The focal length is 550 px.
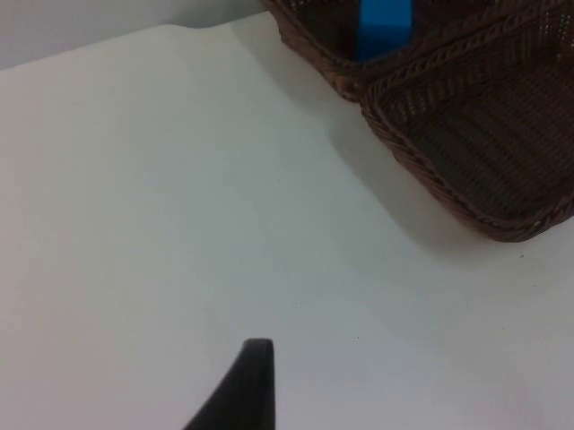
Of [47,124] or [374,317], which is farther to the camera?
[47,124]

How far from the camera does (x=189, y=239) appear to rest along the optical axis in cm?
47.9

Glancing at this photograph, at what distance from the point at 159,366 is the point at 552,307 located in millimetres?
310

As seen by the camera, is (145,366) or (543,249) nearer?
(145,366)

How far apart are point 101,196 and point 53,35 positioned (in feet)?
0.69

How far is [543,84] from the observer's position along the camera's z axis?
554mm

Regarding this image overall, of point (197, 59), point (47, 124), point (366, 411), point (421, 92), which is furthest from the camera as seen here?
point (197, 59)

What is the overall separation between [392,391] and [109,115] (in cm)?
38.0

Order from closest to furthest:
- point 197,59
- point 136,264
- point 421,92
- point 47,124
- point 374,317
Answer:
point 374,317 → point 136,264 → point 421,92 → point 47,124 → point 197,59

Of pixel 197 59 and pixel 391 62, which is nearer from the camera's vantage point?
pixel 391 62

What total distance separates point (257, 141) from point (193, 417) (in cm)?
47.1

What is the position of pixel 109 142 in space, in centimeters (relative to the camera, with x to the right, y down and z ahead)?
(-17.6, -8.1, 54.1)

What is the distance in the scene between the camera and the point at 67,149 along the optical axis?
21.14 inches

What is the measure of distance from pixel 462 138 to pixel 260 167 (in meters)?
0.19

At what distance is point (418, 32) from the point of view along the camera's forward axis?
599 mm

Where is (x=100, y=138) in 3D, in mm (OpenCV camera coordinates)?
(-187, -85, 544)

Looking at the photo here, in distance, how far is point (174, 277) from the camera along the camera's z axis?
1.509ft

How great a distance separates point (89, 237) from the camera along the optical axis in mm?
482

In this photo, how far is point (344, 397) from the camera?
404 mm

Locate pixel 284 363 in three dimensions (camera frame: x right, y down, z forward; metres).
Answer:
(-0.004, 0.105, 0.419)

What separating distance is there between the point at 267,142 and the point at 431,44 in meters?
0.18

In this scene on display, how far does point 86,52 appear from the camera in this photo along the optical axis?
0.61m

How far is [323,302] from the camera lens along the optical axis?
445 millimetres
